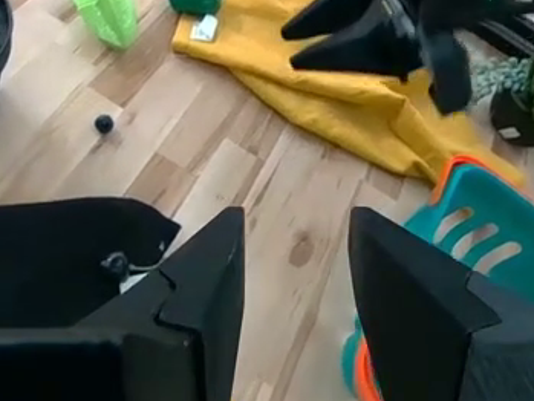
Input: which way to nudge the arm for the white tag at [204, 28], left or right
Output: left
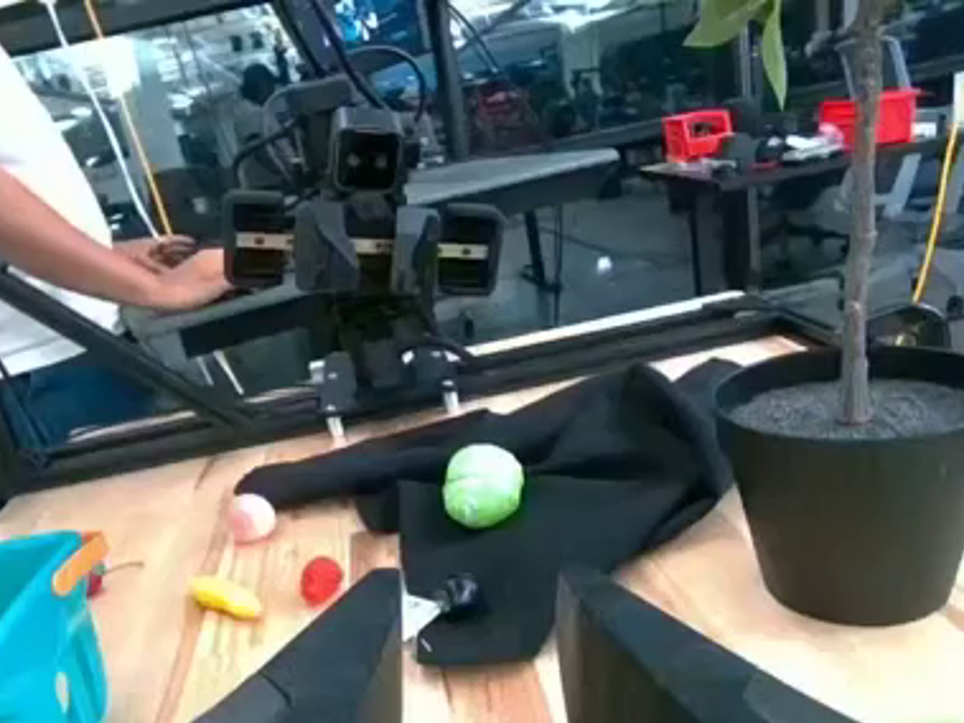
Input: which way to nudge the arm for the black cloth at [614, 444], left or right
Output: right
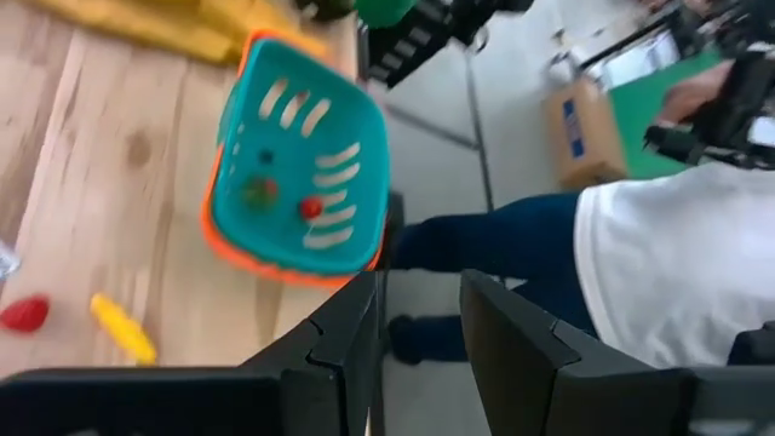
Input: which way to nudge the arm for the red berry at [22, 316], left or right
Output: left
